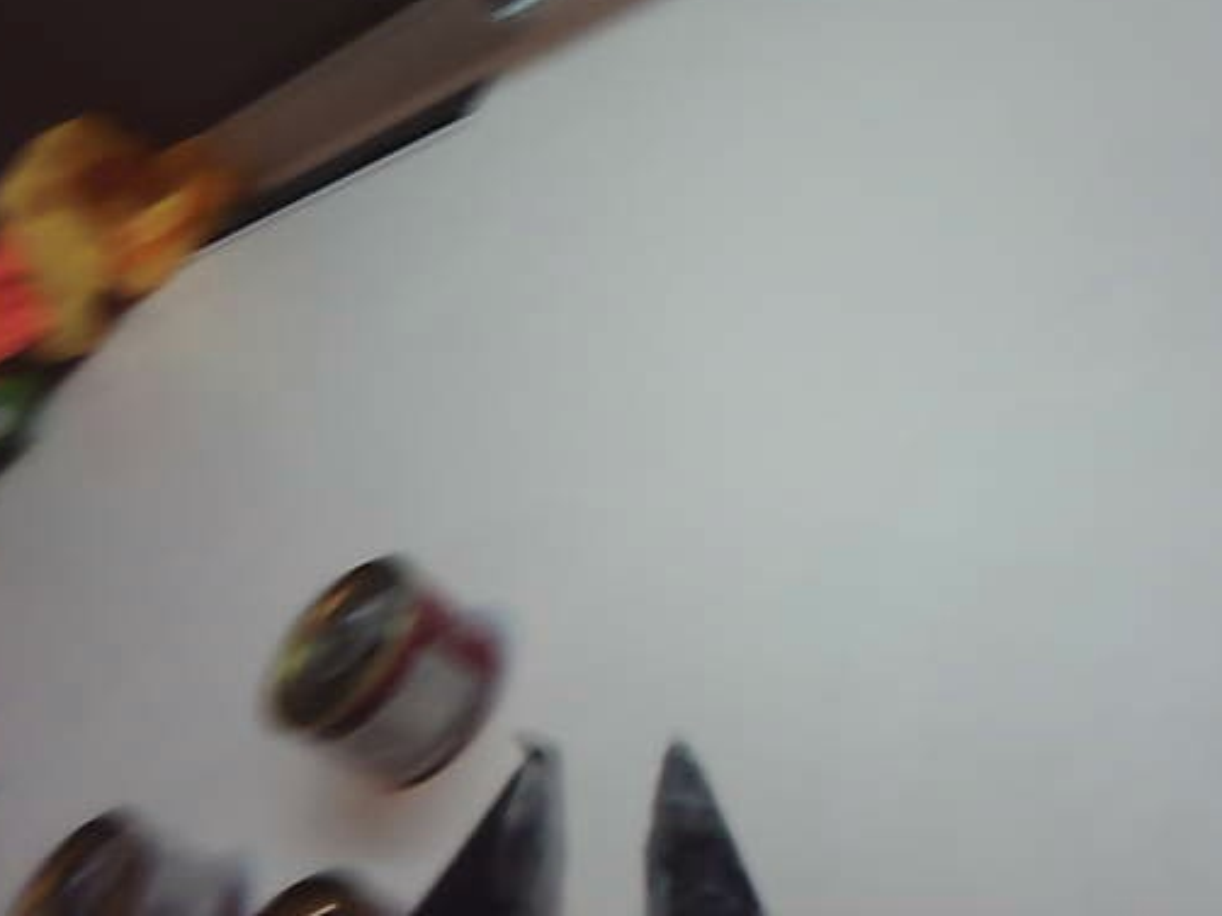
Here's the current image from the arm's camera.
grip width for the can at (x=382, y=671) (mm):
62
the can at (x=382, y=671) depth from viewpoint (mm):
293
